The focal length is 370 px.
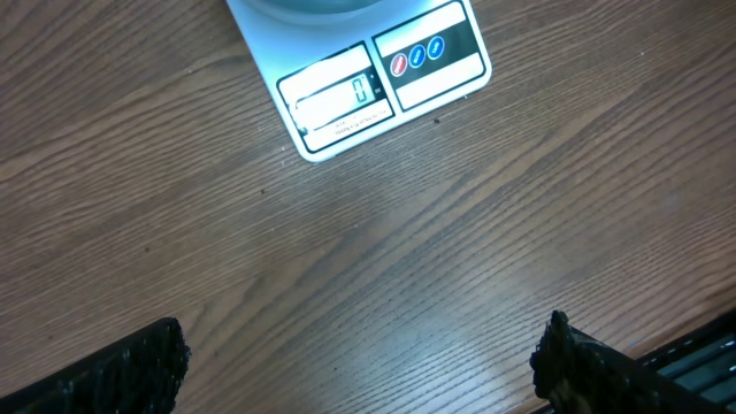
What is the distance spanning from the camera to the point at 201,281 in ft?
0.94

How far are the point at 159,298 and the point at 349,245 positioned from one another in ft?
0.50

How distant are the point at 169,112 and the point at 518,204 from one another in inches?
10.77

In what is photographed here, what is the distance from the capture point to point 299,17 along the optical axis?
0.25 metres

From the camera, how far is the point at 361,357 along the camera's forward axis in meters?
0.30

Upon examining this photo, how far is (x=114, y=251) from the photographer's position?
281 millimetres

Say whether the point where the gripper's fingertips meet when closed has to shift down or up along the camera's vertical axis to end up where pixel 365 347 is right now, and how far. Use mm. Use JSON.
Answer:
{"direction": "down", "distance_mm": 78}

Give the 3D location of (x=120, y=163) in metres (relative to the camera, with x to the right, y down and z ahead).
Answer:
(-0.185, -0.033, 0.276)

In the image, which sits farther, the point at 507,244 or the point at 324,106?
the point at 507,244

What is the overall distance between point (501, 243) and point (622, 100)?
146 mm

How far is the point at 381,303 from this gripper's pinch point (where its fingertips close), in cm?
20.4

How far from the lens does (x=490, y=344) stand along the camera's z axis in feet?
0.99

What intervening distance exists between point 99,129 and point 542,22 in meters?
0.34

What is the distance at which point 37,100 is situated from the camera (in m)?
0.27

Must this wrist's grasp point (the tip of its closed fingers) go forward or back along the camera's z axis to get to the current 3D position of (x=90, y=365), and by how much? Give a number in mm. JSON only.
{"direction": "back", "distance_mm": 28}

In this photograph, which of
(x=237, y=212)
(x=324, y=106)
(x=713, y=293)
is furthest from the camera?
(x=713, y=293)

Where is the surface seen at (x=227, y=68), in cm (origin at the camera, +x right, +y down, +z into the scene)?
(-10.4, -10.3, 27.3)

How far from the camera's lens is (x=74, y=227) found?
27.8 centimetres

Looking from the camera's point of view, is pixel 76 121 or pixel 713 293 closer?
pixel 76 121

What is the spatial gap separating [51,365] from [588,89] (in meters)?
0.47

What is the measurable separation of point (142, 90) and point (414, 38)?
0.20 metres

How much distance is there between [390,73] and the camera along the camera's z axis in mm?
261

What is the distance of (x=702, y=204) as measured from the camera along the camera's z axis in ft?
0.98

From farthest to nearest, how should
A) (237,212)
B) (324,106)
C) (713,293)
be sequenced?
(713,293)
(237,212)
(324,106)

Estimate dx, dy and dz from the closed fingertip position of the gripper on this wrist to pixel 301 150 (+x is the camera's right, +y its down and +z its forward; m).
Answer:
(-0.047, -0.075, 0.171)

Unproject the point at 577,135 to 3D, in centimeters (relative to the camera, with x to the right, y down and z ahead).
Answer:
(16.3, -5.7, 29.0)
